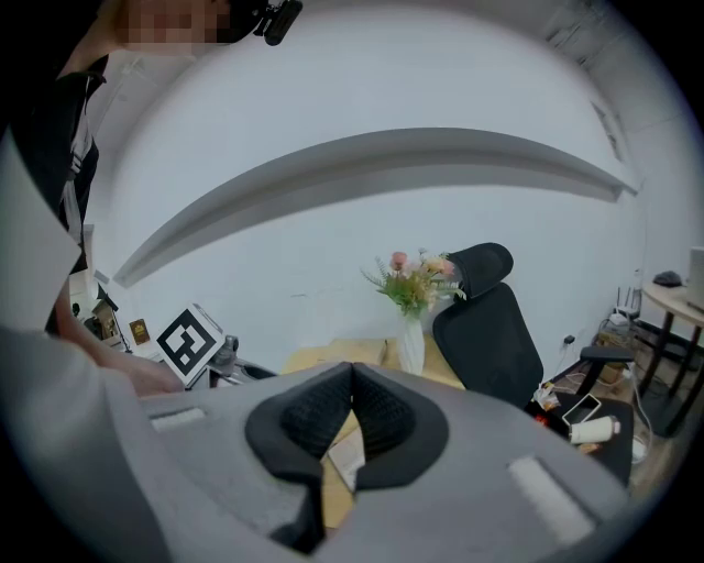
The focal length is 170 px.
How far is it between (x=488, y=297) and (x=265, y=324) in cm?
99.2

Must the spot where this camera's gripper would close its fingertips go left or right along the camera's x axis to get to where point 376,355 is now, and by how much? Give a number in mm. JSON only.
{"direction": "right", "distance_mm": 87}

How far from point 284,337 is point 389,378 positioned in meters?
0.773

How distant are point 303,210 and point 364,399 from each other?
69.7 cm

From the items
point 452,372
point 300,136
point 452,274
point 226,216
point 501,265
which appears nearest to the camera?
point 452,274

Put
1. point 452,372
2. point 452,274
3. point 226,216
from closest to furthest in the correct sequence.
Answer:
point 452,274 < point 452,372 < point 226,216

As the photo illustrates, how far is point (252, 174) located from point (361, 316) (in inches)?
28.14

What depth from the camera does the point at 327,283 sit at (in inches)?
26.70

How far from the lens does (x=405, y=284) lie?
1.170 feet

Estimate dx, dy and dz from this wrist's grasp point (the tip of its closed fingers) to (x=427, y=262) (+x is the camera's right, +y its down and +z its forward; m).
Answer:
(0.172, -0.092, 0.238)

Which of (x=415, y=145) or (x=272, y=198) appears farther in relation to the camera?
(x=272, y=198)

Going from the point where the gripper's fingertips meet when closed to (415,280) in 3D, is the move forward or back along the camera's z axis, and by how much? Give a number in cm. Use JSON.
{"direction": "forward", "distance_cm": 24.3}

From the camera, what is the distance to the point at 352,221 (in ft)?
2.077

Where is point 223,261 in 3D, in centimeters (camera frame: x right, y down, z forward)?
(-65.2, -9.6, 71.8)

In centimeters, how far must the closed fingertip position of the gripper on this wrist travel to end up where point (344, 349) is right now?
52.4

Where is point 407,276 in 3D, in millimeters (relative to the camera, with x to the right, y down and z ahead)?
(121, -8, 350)

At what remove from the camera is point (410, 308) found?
1.182 feet

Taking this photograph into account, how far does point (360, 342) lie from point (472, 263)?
1.544 ft

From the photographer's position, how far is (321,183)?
620 mm

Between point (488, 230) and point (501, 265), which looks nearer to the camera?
point (501, 265)

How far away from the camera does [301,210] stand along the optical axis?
64.5 cm

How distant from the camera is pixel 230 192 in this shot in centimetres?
58.5

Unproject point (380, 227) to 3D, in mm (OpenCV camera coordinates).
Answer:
(109, -208, 626)

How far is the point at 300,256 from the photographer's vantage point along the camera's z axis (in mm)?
673

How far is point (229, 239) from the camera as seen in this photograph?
69.7cm

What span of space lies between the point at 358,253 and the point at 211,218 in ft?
2.618

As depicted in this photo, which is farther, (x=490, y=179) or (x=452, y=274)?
(x=490, y=179)
